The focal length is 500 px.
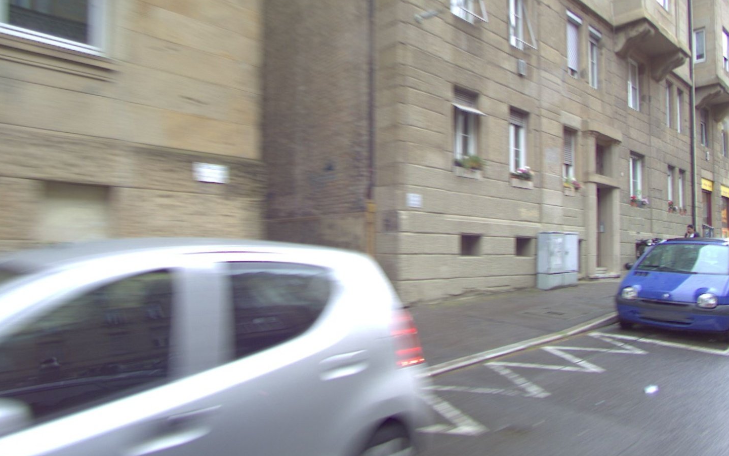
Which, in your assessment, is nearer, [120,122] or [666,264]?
[120,122]

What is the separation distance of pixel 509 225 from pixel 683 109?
14.9 metres

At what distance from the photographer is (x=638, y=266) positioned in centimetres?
860

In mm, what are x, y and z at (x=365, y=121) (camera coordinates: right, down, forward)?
(13, -2021, 9915)

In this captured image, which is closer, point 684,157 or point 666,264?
point 666,264

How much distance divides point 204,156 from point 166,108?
72 cm

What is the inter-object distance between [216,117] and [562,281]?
9.39m

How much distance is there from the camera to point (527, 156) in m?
12.7

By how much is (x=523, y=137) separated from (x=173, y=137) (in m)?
9.15

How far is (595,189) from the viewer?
14507 millimetres

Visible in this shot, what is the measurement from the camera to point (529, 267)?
1216 centimetres

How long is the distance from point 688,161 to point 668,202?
3278 millimetres

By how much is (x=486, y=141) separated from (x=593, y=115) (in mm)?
5294

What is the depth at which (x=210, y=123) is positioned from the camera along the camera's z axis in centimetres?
660

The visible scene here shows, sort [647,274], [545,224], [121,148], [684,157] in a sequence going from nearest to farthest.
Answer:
[121,148] → [647,274] → [545,224] → [684,157]

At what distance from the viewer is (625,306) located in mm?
8088

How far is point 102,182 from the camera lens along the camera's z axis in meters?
5.66

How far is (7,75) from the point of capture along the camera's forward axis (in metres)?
5.04

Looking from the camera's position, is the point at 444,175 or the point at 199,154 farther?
the point at 444,175

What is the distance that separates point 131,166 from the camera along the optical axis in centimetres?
583

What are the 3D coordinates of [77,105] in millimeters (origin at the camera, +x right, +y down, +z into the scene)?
(-3224, -1328, 5483)

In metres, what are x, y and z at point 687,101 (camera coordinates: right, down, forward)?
(13.40, -5.06, 21.62)

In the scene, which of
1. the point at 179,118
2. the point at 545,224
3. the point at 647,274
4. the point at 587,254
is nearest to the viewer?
the point at 179,118
